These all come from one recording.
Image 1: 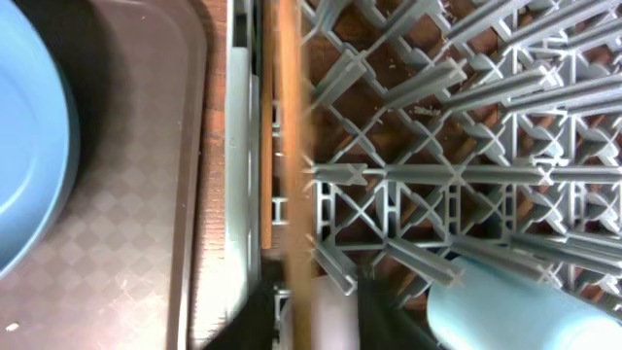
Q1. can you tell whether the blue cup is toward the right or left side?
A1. right

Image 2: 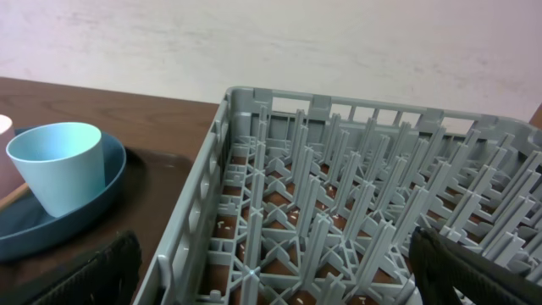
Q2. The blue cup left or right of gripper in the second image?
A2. left

